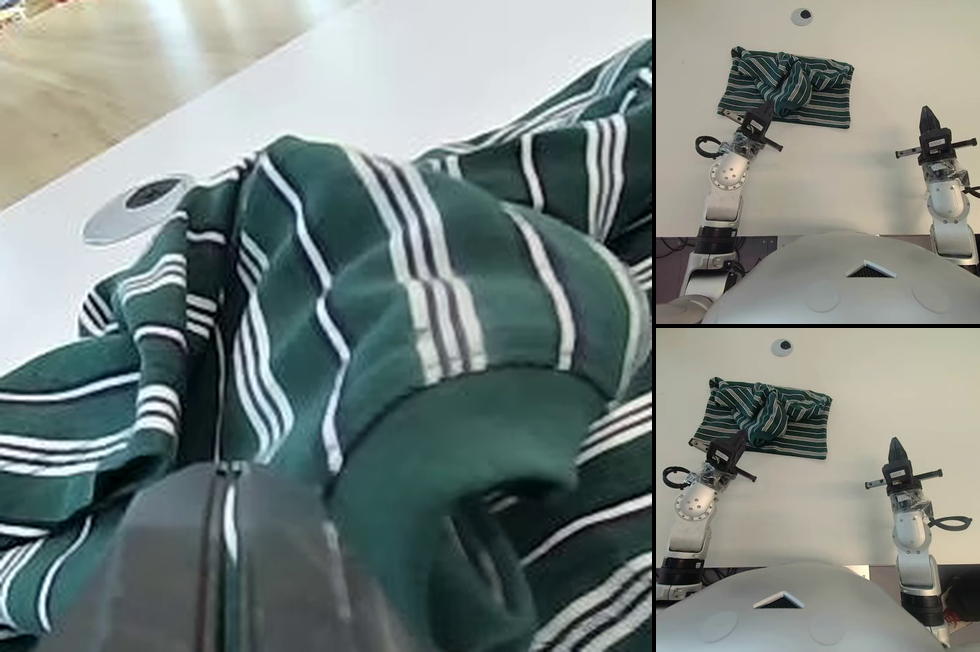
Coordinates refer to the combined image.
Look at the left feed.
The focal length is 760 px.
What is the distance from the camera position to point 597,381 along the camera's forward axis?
0.11 m

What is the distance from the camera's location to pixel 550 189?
0.19 metres

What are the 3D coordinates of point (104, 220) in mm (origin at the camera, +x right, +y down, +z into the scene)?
(-109, -52, 369)

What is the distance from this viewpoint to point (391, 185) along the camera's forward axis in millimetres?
139

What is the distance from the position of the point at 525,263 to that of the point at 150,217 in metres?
0.26

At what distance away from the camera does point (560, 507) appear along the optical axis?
0.491 ft

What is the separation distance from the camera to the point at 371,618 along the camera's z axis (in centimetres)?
6.7

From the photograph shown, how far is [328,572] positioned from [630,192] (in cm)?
15.6

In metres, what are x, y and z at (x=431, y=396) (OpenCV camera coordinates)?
(0.014, 0.010, 0.103)

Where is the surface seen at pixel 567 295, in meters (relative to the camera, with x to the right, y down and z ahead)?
(0.034, -0.004, 0.117)

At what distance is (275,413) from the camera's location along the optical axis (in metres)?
0.14

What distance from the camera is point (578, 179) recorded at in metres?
0.19

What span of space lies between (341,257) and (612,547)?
0.07m

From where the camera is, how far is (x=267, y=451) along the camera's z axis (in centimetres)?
13.8

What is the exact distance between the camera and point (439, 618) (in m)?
0.11
